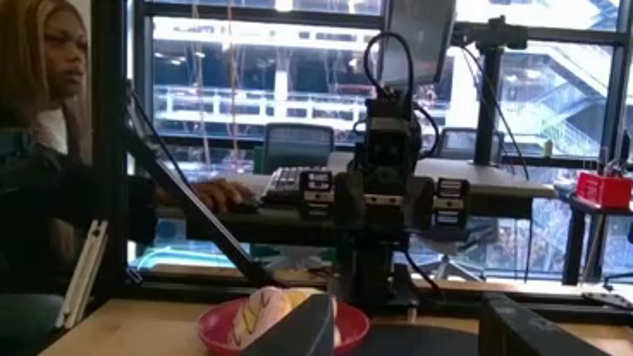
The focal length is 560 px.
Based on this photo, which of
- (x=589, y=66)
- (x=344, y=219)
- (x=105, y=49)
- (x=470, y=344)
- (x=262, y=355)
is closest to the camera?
(x=262, y=355)

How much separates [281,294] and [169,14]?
10.503 feet

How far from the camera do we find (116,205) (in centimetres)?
75.0

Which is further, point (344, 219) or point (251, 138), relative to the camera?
point (251, 138)

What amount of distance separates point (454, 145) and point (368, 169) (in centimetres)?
286.8

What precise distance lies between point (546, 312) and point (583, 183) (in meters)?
1.878

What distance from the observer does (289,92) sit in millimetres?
3477

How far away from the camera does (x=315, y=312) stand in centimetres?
9.5

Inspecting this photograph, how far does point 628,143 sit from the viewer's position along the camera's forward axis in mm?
3366

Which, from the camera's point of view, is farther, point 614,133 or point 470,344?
point 614,133

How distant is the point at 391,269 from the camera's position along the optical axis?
2.506 ft

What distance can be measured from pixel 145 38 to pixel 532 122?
2.434m

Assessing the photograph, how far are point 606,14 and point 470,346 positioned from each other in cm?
333.8

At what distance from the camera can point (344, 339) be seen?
633 millimetres

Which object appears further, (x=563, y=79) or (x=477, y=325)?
(x=563, y=79)

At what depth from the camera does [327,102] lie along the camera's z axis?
3444 millimetres

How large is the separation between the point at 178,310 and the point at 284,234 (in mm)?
252

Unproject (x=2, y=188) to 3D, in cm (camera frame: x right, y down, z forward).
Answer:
(-40.1, 1.5, 74.6)

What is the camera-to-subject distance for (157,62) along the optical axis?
355.1 centimetres

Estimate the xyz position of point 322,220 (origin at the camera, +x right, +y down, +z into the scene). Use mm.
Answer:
(8, 48, 622)

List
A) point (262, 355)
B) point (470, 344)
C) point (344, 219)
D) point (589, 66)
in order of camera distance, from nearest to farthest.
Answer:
point (262, 355) → point (344, 219) → point (470, 344) → point (589, 66)

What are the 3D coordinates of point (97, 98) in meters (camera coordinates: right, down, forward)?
(-0.279, -0.100, 0.746)

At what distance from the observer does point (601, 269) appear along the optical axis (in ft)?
11.056
